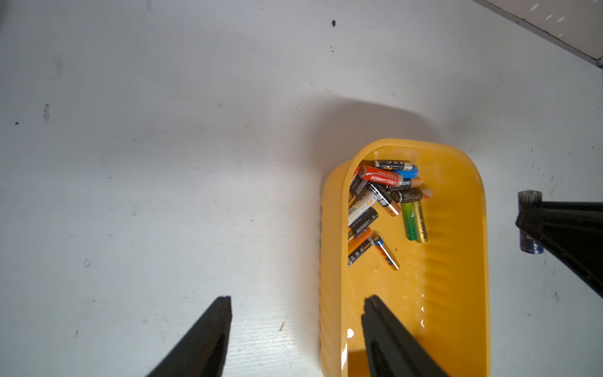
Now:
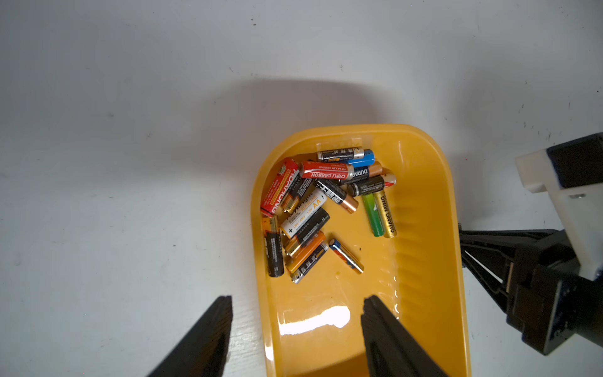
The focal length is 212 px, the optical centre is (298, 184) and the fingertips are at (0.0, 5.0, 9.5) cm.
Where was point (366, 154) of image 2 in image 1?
[413, 168]
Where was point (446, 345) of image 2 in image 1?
[468, 343]
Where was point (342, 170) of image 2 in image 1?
[394, 177]
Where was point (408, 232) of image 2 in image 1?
[438, 239]
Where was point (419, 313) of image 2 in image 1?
[443, 312]
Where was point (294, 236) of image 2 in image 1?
[349, 227]
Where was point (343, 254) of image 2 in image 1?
[384, 250]
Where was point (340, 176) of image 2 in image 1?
[392, 182]
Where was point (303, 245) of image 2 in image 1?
[356, 236]
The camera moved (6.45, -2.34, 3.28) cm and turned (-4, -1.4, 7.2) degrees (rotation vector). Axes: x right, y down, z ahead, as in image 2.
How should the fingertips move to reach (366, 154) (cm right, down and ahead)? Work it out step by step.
Same point in image 1: (413, 168)
Lens distortion: small
With the camera's turn undone = (413, 168) rotated by (4, 1.4, -7.2) degrees = (417, 138)
Shift in x = 417 - 366 = 51 px
Pixels from centre = 417 - 298 = 119 px
Depth = (focal length * move right - pixels from centre * move ahead) / shift = (212 * 6.45 - 119 * 3.28) / 51 = (1367.4 - 390.32) / 51 = 977.08 / 51 = 19.2 cm
Right of the camera = (x - centre x) * depth / focal length = (366 - 298) * 19.2 / 212 = 6.2 cm
Down from the camera = (y - centre y) * depth / focal length = (154 - 184) * 19.2 / 212 = -2.7 cm
From the fingertips = (right, down, depth) - fingertips = (6.2, -2.7, 19.2) - (0.0, 5.0, 9.5) = (6.2, -7.7, 9.7) cm
Between the fingers? no
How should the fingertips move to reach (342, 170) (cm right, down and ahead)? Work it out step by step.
Same point in image 1: (394, 177)
Lens distortion: small
With the camera's turn undone = (394, 177) rotated by (4, 1.4, -7.2) degrees = (398, 149)
Shift in x = 398 - 342 = 56 px
Pixels from centre = 398 - 298 = 100 px
Depth = (focal length * move right - pixels from centre * move ahead) / shift = (212 * 6.45 - 100 * 3.28) / 56 = (1367.4 - 328) / 56 = 1039.4 / 56 = 18.6 cm
Right of the camera = (x - centre x) * depth / focal length = (342 - 298) * 18.6 / 212 = 3.9 cm
Down from the camera = (y - centre y) * depth / focal length = (170 - 184) * 18.6 / 212 = -1.2 cm
From the fingertips = (right, down, depth) - fingertips = (3.9, -1.2, 18.6) - (0.0, 5.0, 9.5) = (3.9, -6.2, 9.1) cm
Between the fingers? no
